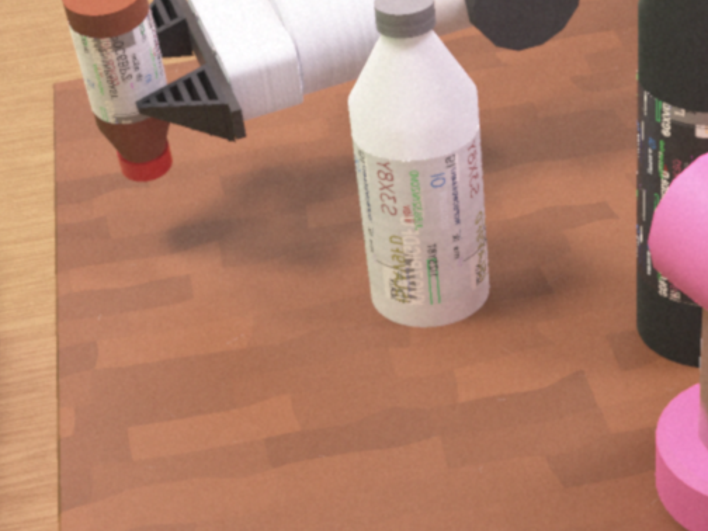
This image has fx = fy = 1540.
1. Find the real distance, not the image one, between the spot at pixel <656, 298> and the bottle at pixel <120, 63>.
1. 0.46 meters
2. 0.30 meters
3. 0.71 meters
2
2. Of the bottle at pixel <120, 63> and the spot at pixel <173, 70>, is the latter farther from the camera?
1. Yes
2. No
1
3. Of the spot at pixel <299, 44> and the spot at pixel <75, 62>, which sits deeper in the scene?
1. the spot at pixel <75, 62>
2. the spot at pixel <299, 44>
1
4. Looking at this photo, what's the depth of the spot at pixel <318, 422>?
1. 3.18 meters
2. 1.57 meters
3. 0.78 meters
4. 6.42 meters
3
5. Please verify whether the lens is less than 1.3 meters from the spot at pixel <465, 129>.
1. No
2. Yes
2
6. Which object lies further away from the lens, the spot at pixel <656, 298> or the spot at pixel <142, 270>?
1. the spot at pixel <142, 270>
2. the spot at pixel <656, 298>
1
